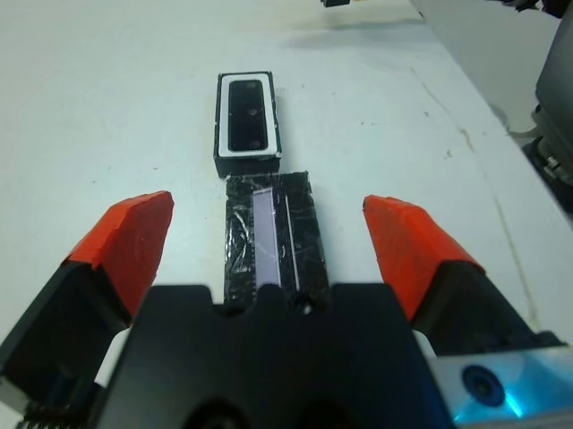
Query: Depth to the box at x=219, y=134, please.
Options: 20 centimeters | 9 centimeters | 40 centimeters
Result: 20 centimeters
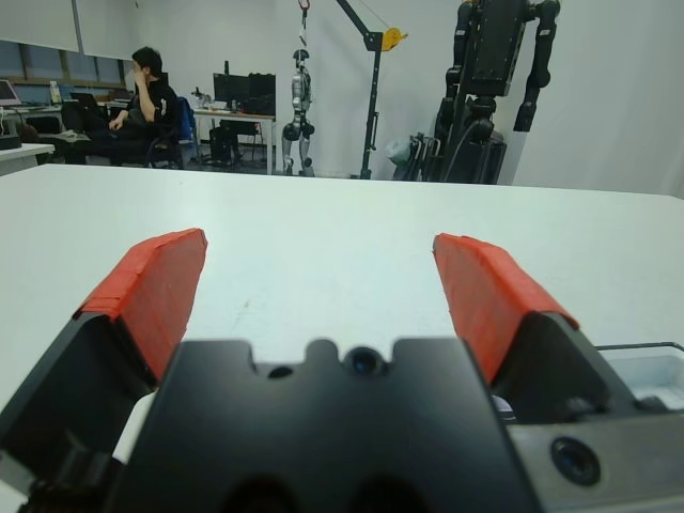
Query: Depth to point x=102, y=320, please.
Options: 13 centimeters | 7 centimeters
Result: 7 centimeters
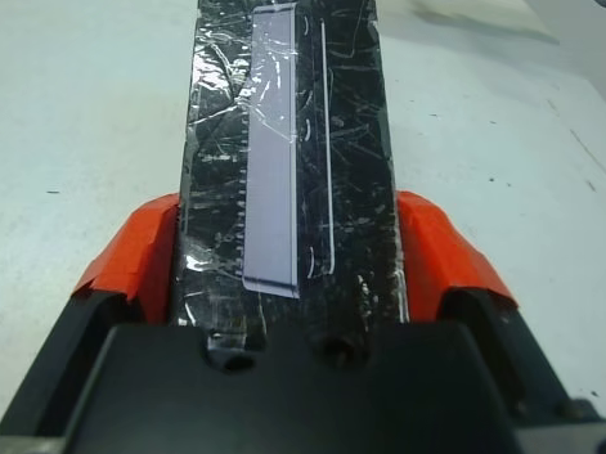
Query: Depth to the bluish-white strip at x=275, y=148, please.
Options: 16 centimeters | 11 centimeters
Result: 11 centimeters
